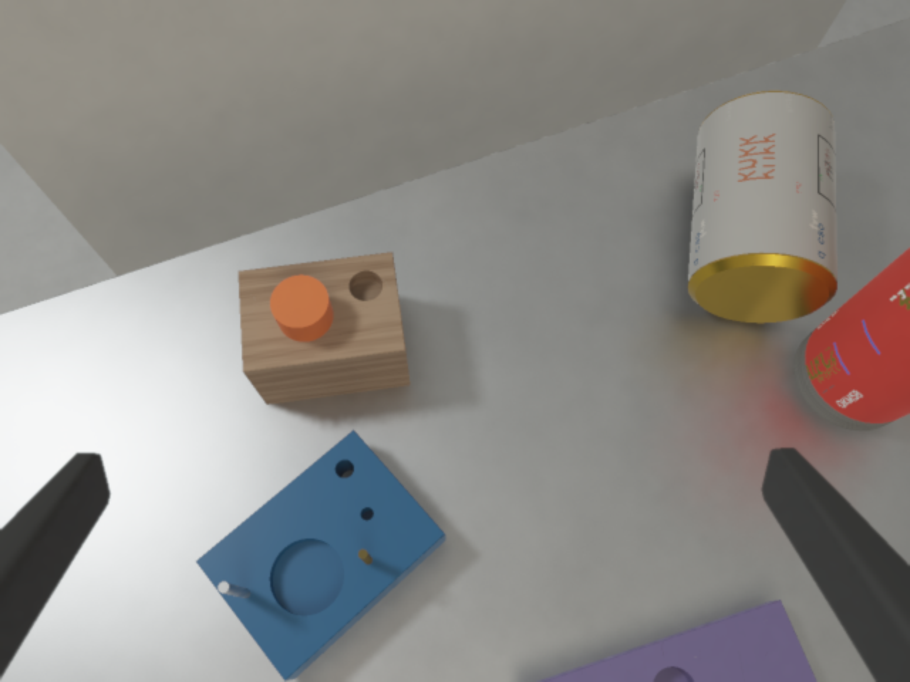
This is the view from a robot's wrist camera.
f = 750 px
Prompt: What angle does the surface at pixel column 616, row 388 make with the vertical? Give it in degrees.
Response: About 90 deg

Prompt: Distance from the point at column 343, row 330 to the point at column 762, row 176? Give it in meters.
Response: About 0.23 m

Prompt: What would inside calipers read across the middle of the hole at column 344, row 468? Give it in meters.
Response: About 0.01 m

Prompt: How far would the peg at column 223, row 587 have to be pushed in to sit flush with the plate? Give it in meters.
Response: About 0.04 m

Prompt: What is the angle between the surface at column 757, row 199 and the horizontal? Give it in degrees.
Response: About 24 deg

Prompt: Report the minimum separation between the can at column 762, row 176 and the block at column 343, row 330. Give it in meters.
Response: About 0.16 m

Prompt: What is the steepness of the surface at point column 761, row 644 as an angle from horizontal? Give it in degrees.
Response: About 0 deg

